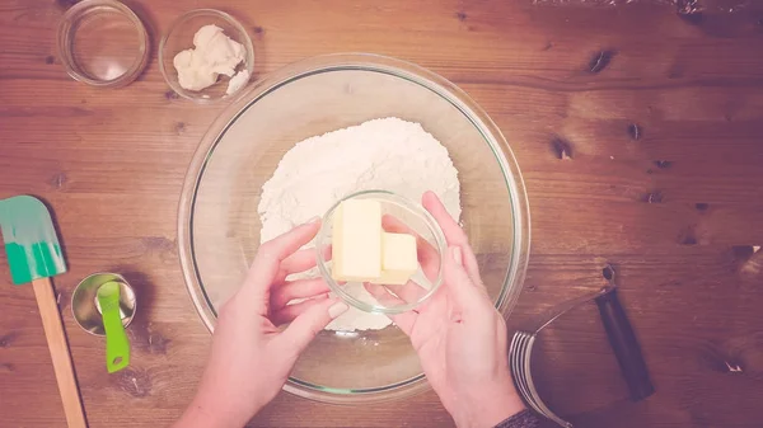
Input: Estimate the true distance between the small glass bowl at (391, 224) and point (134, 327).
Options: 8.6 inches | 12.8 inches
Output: 8.6 inches
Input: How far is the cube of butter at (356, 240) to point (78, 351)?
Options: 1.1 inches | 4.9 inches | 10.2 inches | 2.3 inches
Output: 10.2 inches
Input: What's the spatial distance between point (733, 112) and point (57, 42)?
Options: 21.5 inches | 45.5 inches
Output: 21.5 inches
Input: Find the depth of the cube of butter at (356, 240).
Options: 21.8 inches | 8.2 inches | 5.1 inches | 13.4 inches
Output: 21.8 inches
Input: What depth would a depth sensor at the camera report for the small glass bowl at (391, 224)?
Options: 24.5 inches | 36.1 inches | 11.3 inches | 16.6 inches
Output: 24.5 inches
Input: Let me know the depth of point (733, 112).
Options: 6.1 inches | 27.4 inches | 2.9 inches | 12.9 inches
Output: 27.4 inches
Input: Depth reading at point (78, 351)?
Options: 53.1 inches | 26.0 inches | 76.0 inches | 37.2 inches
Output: 26.0 inches
